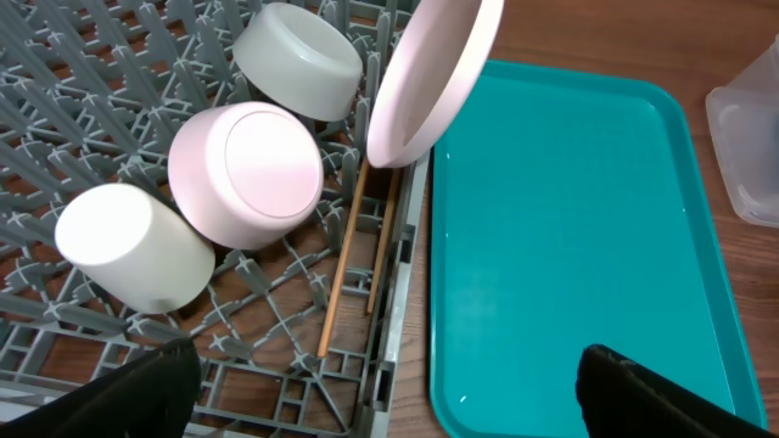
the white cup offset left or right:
Left 16 cm.
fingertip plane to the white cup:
14 cm.
